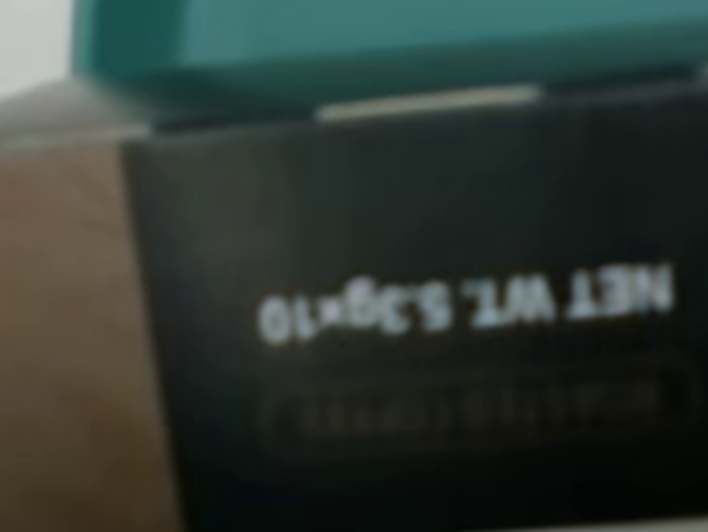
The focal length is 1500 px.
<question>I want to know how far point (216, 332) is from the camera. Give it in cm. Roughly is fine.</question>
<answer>7 centimeters</answer>
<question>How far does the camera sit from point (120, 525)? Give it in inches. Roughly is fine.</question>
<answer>3 inches</answer>
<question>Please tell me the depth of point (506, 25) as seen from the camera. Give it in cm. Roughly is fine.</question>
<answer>12 centimeters</answer>
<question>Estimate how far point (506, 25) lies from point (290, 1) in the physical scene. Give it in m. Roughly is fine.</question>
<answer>0.02 meters</answer>
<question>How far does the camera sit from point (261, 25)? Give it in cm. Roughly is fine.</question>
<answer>13 centimeters</answer>
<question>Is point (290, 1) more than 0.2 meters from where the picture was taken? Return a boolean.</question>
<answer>false</answer>
